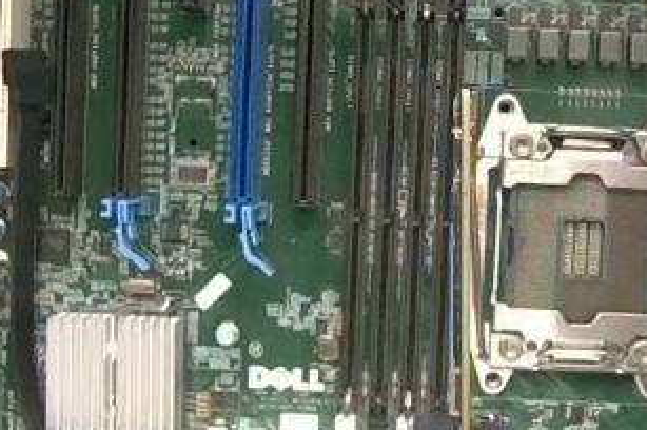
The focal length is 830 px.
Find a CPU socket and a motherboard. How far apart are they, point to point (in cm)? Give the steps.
CPU socket: pixel (582, 207), depth ≈ 28.4 cm
Motherboard: pixel (395, 150), depth ≈ 28.2 cm
Offset across the image ≈ 6.7 cm
Depth offset = 28.4 − 28.2 = 0.2 cm
Straight-line distance = √(offset across the image² + depth offset²) = √(6.7² + 0.2²) = 6.7 cm
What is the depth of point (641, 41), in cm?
27.8
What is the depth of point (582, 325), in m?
0.283
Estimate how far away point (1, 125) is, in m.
0.270
